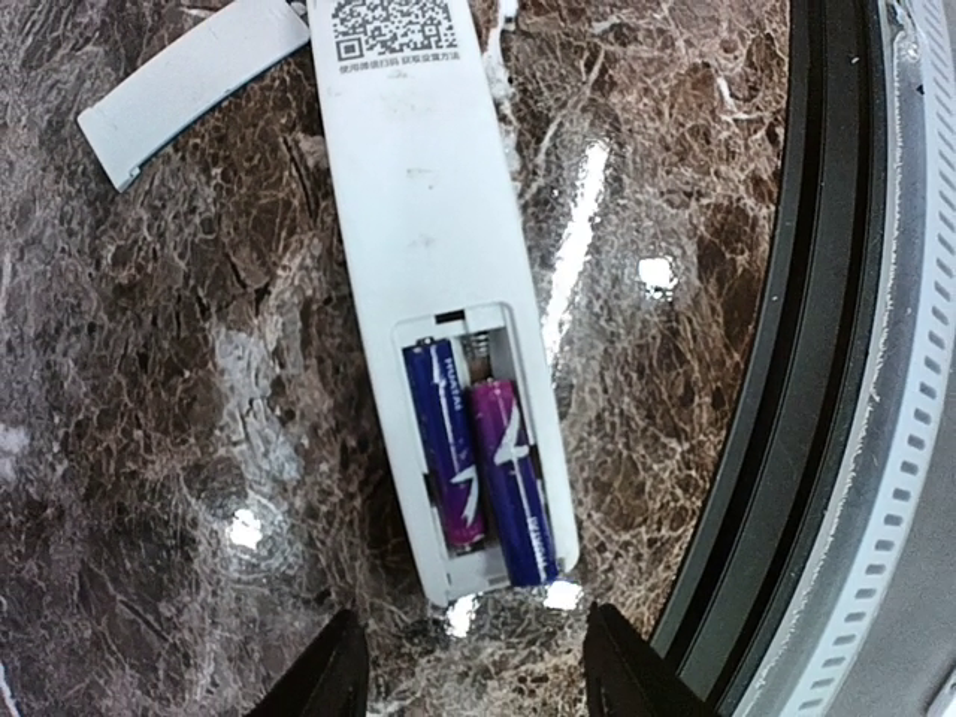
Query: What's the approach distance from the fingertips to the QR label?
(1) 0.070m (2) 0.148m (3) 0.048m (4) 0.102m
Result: 3
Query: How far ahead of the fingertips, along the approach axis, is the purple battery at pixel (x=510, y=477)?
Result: 0.018m
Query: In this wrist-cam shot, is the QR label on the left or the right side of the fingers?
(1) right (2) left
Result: 2
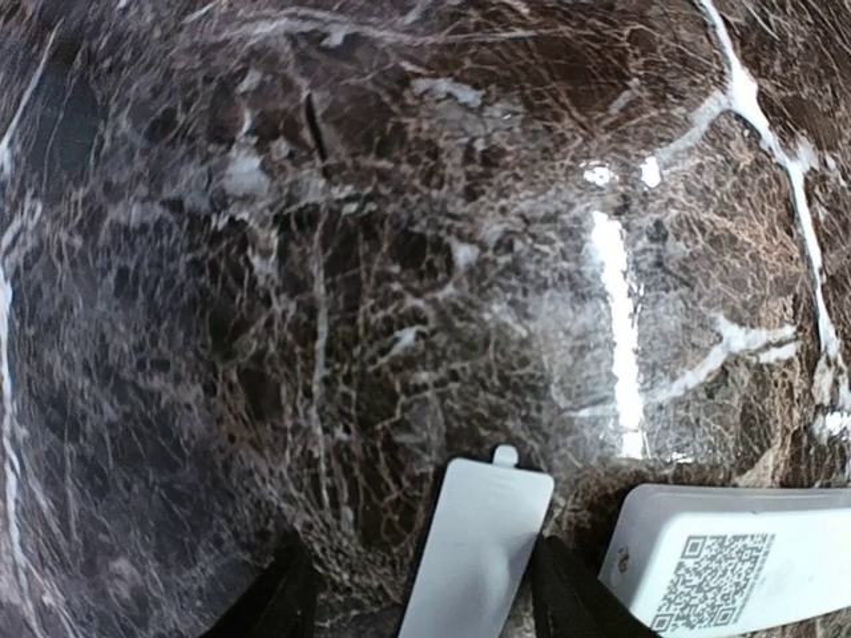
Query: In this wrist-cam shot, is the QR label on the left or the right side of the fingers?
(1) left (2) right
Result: 2
